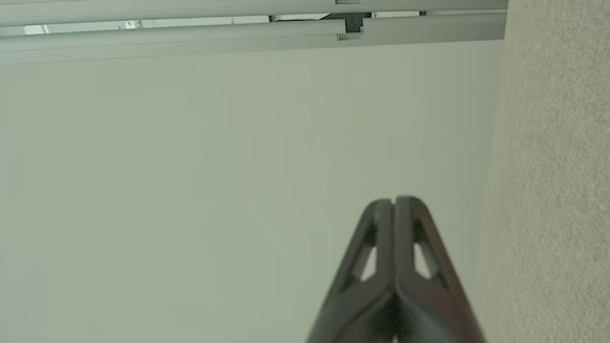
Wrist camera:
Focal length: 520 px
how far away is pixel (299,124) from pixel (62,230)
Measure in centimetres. 42.2
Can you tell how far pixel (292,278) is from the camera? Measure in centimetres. 91.8
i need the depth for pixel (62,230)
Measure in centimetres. 87.1
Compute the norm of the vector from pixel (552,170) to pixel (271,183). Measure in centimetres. 55.2
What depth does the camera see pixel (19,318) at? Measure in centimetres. 98.7
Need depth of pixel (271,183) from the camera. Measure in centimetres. 81.2
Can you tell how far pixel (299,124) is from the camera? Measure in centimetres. 76.1
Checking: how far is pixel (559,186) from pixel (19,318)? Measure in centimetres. 99.0
